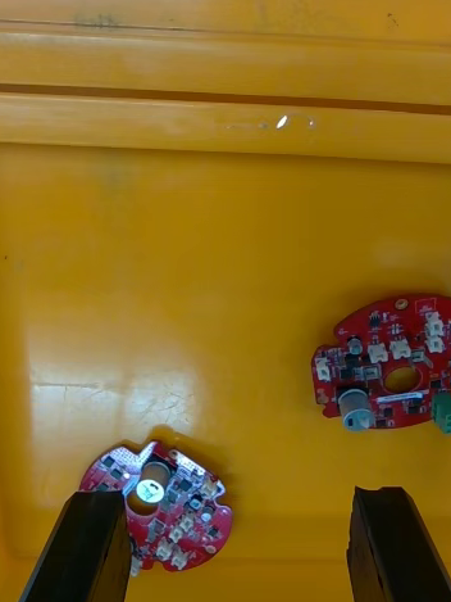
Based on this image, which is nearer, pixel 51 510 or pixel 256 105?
pixel 256 105

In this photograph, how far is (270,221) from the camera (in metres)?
0.23

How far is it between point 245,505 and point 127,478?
7.3 cm

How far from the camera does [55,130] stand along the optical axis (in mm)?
152

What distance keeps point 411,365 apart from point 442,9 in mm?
162

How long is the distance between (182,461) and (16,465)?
0.321ft

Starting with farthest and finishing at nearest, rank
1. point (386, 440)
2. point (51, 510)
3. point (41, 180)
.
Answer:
point (51, 510) > point (386, 440) > point (41, 180)

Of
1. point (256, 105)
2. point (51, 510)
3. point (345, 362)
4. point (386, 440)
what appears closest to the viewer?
point (256, 105)

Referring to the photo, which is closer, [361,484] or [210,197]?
[210,197]

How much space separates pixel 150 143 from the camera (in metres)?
0.15

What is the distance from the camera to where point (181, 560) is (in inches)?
12.42

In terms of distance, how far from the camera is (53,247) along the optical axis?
0.24 meters

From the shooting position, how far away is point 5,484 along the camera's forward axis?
0.31m

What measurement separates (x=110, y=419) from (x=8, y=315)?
7.9 centimetres

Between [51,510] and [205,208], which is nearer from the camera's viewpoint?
[205,208]

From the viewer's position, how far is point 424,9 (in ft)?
0.63

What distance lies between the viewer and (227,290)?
0.25m

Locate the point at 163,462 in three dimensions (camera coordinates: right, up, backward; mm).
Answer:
(-34, -89, -287)

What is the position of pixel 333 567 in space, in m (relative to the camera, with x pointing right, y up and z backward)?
(0.070, -0.173, -0.334)

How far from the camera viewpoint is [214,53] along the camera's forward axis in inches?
7.56

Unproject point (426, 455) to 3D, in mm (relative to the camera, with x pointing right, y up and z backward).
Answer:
(117, -89, -294)

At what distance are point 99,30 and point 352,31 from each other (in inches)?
4.04
